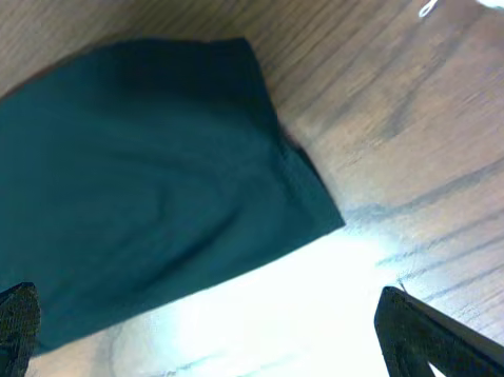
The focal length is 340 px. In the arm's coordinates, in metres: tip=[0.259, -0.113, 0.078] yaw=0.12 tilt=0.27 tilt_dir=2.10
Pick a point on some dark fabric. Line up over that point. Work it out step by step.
Dark fabric: at (123, 187)
Spot straight below the gripper: (226, 222)
Offset right in the image ~ -0.056 m
Offset up in the image ~ 0.018 m
Image right, in the arm's axes = (cos(yaw), sin(yaw)) = (cos(0.12), sin(0.12)) = (0.993, 0.120)
Image up, in the arm's axes = (-sin(yaw), cos(yaw)) = (-0.120, 0.993)
Move = offset right * image right + offset up * image up = -0.056 * (0.993, 0.120) + 0.018 * (-0.120, 0.993) = (-0.058, 0.011) m
Goal = tip + move = (0.259, -0.113) + (-0.058, 0.011) = (0.201, -0.102) m
Length of the move = sqrt((-0.058)**2 + 0.011**2) = 0.059 m
Already lined up (within 0.02 m)? 0.059 >= 0.02, so no
